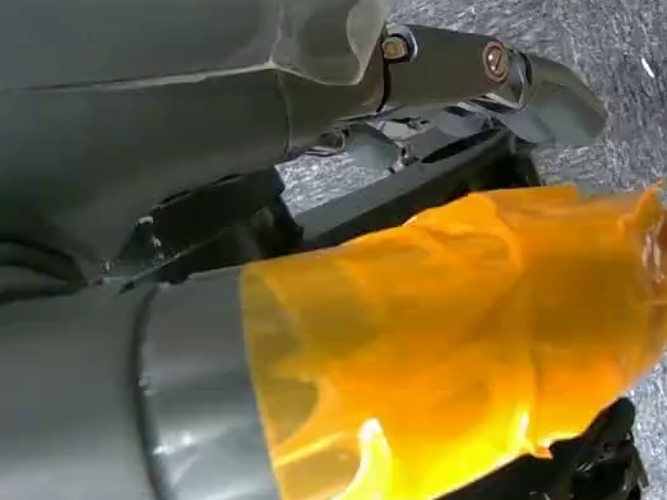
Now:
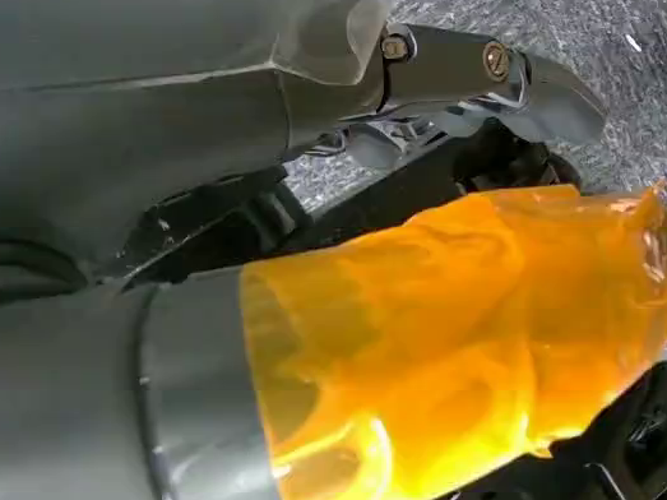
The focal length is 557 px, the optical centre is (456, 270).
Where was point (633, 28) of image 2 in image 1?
[649, 53]
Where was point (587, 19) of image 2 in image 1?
[606, 37]
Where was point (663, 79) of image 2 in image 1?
out of view
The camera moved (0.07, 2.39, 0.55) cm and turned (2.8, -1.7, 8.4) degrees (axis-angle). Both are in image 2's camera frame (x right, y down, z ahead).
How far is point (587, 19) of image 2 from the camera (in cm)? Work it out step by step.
Same point in image 1: (606, 37)
Lens distortion: small
Without the rotation = (606, 37) rotated by (-2.8, 1.7, -8.4) degrees = (587, 46)
Parallax in y = 46 − 19 = 27 px
Pixels from centre = 46 − 270 = -224 px
Depth = (focal length × move down − pixels from centre × move ahead) ÷ parallax = (557 × 2.39 − (-224) × 0.55) ÷ 27 = (1331.23 − (-123.2)) ÷ 27 = 1454.43 ÷ 27 = 53.9 cm
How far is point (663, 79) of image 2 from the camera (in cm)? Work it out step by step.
Same point in image 1: out of view, so can't triangulate
Depth ≈ 54.0 cm
